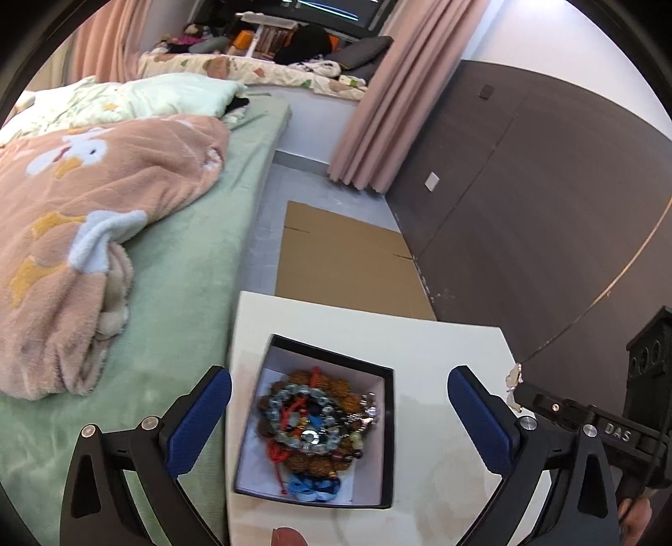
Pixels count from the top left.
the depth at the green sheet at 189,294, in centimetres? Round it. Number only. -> 24
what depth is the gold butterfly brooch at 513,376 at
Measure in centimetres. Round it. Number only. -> 16
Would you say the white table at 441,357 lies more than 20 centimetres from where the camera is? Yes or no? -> yes
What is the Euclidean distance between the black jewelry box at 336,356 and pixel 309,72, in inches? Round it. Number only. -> 65
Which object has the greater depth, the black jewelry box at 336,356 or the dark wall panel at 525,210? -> dark wall panel
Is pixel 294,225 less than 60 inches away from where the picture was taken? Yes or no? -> yes
